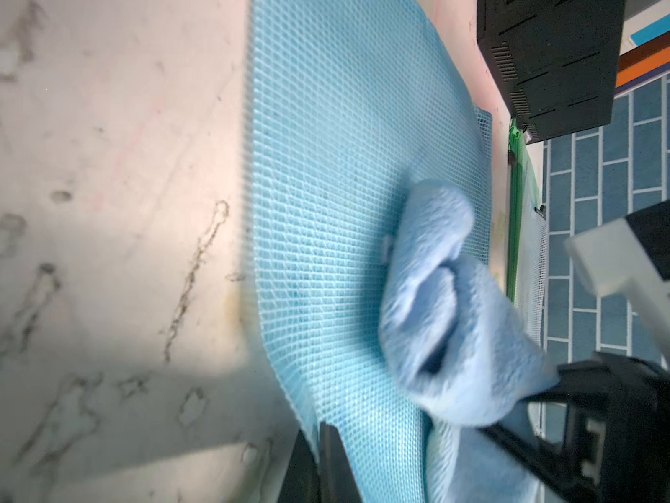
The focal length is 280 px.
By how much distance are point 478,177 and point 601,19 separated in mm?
145

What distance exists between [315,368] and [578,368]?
0.147 meters

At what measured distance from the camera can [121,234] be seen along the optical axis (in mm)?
60

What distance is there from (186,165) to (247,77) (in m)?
0.032

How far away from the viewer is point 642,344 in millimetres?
558

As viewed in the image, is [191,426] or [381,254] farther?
[381,254]

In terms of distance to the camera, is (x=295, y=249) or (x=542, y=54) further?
(x=542, y=54)

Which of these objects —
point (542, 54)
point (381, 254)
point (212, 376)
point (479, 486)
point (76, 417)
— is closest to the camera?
point (76, 417)

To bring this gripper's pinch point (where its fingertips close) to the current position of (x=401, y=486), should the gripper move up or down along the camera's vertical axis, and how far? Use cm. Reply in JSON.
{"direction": "down", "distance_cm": 4.7}

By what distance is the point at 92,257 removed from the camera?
2.20 inches

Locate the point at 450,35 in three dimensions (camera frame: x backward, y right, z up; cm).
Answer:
(-21.4, 8.0, 14.1)

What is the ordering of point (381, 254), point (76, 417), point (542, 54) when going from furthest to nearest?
point (542, 54), point (381, 254), point (76, 417)

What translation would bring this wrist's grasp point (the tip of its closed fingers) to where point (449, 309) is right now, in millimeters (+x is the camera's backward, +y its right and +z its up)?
(-22, 51, 34)

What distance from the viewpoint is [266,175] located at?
8.6 centimetres

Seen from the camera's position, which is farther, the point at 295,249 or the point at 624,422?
the point at 624,422

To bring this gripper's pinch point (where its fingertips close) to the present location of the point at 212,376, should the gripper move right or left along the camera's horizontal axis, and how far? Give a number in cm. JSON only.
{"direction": "left", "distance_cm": 2.7}

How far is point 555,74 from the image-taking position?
0.299m

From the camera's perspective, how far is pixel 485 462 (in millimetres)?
153

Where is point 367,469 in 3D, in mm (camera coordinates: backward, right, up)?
(-111, 13, -83)

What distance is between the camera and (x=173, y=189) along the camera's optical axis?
0.223 feet

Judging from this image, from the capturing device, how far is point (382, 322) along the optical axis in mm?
111

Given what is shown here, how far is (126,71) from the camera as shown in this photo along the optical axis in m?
0.062

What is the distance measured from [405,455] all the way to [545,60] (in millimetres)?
333

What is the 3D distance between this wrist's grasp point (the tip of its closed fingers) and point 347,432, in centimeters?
1.9

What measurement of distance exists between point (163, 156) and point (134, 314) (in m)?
0.036

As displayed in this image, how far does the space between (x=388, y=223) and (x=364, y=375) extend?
6.1cm

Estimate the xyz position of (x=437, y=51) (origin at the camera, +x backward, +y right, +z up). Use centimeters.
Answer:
(-17.8, 5.9, 10.9)
